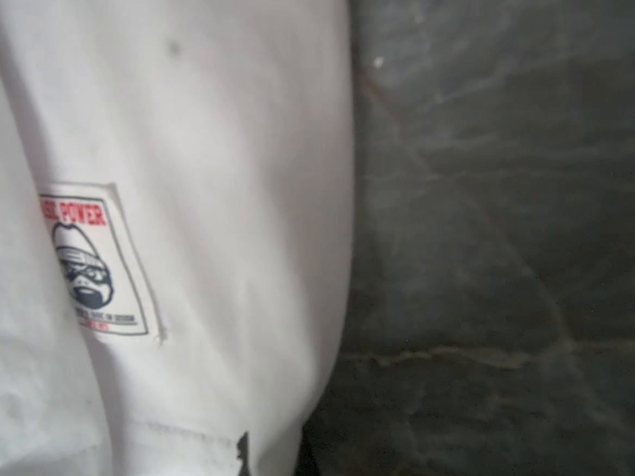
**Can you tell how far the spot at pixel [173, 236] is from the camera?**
Roughly 70 millimeters

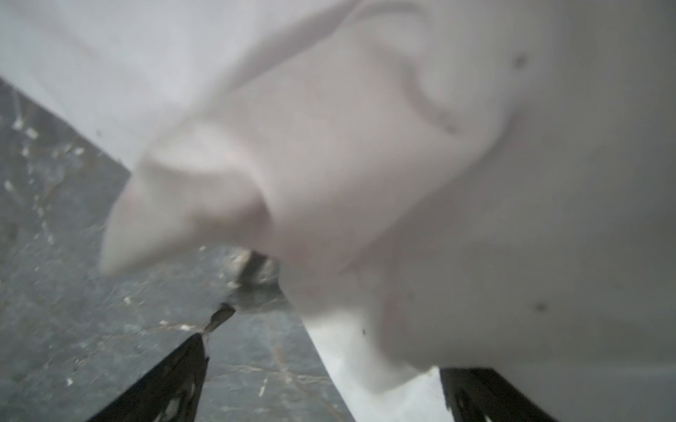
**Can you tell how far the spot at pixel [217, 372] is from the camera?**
Roughly 122 millimeters

